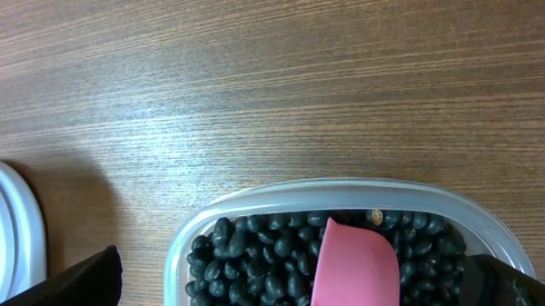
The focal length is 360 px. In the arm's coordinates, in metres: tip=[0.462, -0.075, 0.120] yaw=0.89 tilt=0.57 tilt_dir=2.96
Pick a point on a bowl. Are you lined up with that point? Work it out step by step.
Bowl: at (326, 194)
Where the gripper would land: (341, 228)
Offset right in the picture ≈ -0.005 m
Offset up in the picture ≈ 0.016 m
Picture right, in the arm's axes = (cos(yaw), sin(yaw)) = (cos(0.89), sin(0.89)) = (0.629, 0.777)
Picture up, in the arm's axes = (-sin(yaw), cos(yaw)) = (-0.777, 0.629)
Move = offset right · picture right + offset up · picture up = -0.005 · (0.629, 0.777) + 0.016 · (-0.777, 0.629) = (-0.016, 0.006) m
Goal = tip + move = (0.462, -0.075) + (-0.016, 0.006) = (0.446, -0.069) m
Length of the move = √((-0.016)² + 0.006²) = 0.017 m
Lined up (within 0.02 m)? 0.017 < 0.02, so yes
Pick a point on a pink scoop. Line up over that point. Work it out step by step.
Pink scoop: at (356, 287)
Where the gripper would land: (341, 228)
Offset right in the picture ≈ 0.009 m
Offset up in the picture ≈ -0.020 m
Picture right, in the arm's axes = (cos(yaw), sin(yaw)) = (cos(0.89), sin(0.89)) = (0.629, 0.777)
Picture up, in the arm's axes = (-sin(yaw), cos(yaw)) = (-0.777, 0.629)
Move = offset right · picture right + offset up · picture up = 0.009 · (0.629, 0.777) + (-0.020) · (-0.777, 0.629) = (0.021, -0.006) m
Goal = tip + move = (0.462, -0.075) + (0.021, -0.006) = (0.483, -0.081) m
Length of the move = √(0.021² + (-0.006)²) = 0.022 m
Already lined up (within 0.02 m)? 0.022 ≥ 0.02, so no
